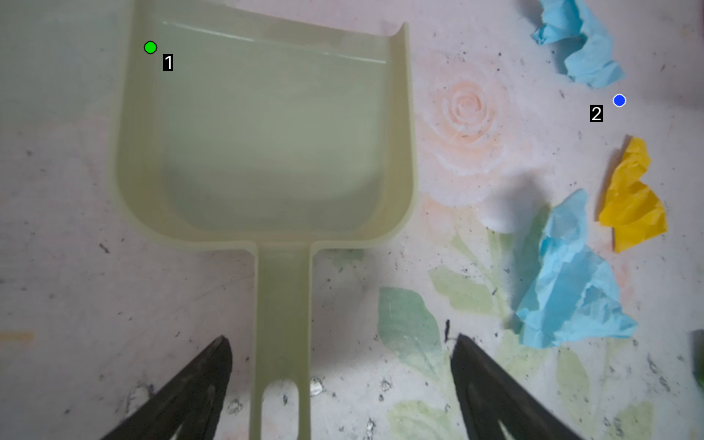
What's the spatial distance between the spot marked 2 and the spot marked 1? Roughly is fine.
320mm
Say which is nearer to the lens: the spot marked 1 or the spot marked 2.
the spot marked 1
